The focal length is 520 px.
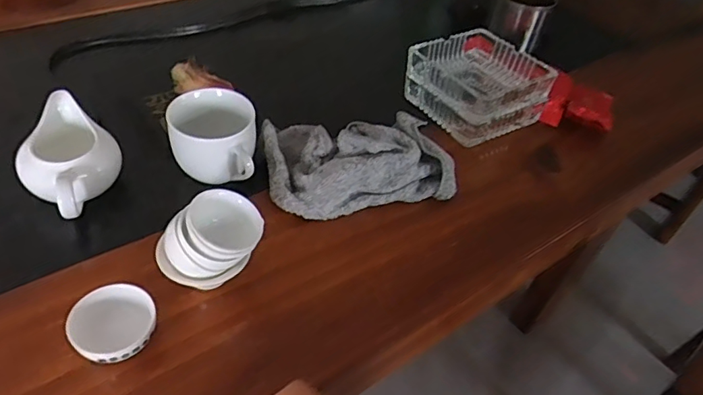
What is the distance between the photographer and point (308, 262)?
435 mm

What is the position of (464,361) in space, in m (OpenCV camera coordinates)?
(0.248, 0.361, 1.132)

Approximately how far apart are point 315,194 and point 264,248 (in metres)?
0.064

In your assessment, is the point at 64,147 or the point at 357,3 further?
the point at 357,3

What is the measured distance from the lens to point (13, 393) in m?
0.332

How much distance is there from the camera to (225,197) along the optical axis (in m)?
0.379

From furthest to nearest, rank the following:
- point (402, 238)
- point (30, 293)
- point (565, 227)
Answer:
point (565, 227), point (402, 238), point (30, 293)

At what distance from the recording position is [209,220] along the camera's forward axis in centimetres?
37.9

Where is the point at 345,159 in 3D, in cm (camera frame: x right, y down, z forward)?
(-0.6, -3.5, 46.8)

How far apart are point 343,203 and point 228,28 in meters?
0.358

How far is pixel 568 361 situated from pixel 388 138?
95.0 cm

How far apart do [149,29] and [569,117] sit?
1.786 feet

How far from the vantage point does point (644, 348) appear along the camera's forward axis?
1271 millimetres

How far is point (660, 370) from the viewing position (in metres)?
1.238

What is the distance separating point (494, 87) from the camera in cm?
60.9

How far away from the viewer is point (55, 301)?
38.2 cm

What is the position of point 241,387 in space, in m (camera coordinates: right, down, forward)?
(-0.076, 0.131, 0.356)

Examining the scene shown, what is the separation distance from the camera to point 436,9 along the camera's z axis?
2.906 feet

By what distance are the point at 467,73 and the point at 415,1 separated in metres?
0.370

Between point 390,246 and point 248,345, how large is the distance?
15.1 centimetres

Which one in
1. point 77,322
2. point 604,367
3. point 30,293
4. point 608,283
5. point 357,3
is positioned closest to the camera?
point 77,322

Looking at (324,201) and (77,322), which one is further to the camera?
(324,201)

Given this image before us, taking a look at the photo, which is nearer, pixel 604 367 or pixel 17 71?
pixel 17 71
